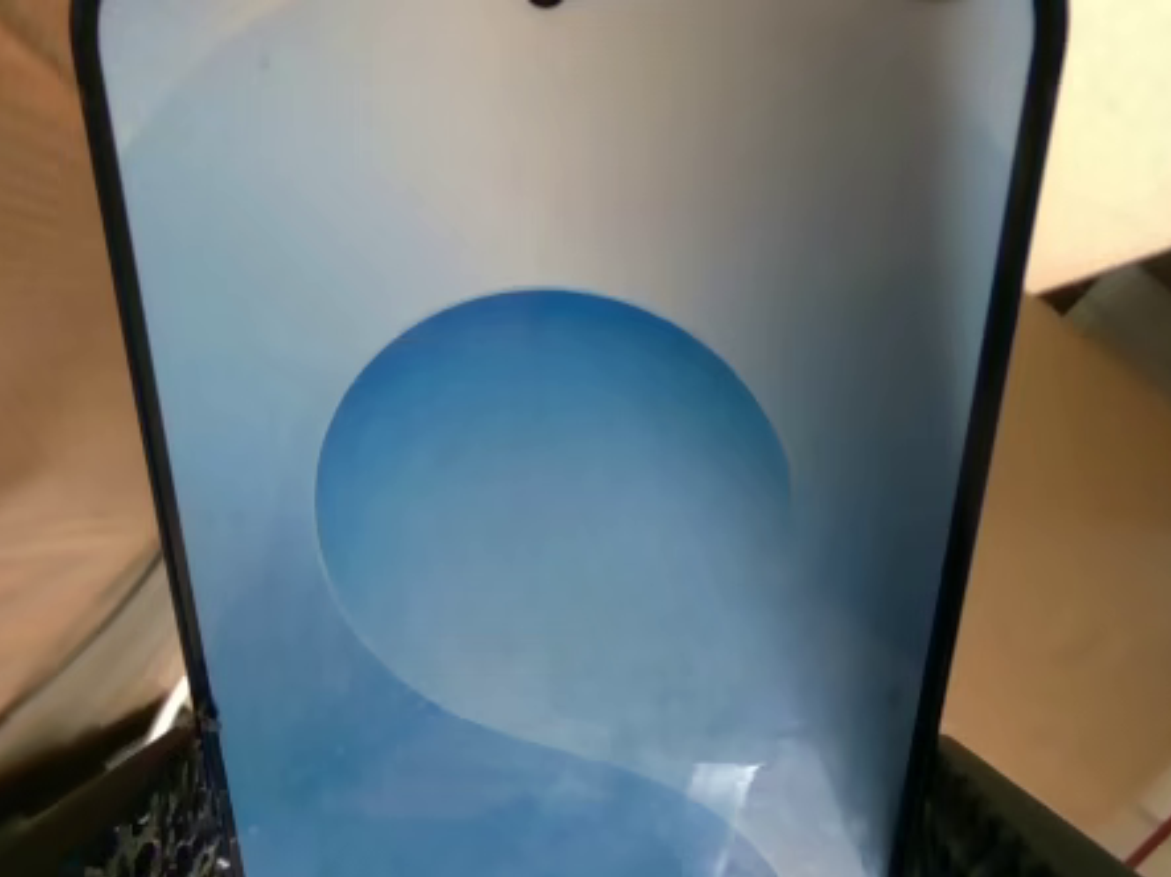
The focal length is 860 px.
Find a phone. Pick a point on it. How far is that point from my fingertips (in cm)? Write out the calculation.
Where the fingertips would meet: at (563, 780), depth ≈ 9.5 cm
Phone: at (569, 260), depth ≈ 7.4 cm
Ahead = object depth - fingertip depth = 7.4 - 9.5 = -2.1 cm
Right of the fingertips ≈ 0.1 cm
Down from the fingertips ≈ -5.2 cm
Straight-line distance = √(ahead² + right² + down²) = √((-2.1)² + 0.1² + (-5.2)²) = 5.6 cm
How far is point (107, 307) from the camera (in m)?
0.278
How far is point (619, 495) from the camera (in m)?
0.082
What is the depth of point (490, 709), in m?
0.089
